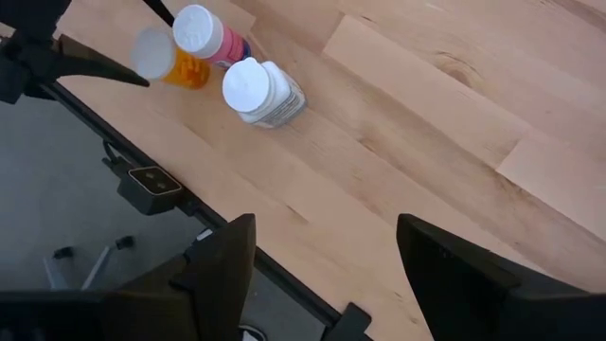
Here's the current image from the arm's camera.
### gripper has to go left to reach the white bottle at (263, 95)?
Yes

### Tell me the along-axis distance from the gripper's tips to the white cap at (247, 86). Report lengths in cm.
~14.4 centimeters

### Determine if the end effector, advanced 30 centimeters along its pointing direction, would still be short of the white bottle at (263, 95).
No

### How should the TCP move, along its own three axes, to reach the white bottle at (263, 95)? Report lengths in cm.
Left: 3.9 centimeters, then up: 2.9 centimeters, then forward: 13.9 centimeters

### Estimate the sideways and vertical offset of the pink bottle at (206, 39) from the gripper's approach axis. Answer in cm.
Left: 8.7 centimeters, then up: 7.0 centimeters

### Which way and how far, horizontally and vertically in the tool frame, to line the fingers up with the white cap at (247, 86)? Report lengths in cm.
Left: 5.1 centimeters, then up: 3.5 centimeters

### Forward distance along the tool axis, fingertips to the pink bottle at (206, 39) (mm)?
~173 millimeters

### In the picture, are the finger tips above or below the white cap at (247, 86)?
Below

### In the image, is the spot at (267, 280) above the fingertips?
No

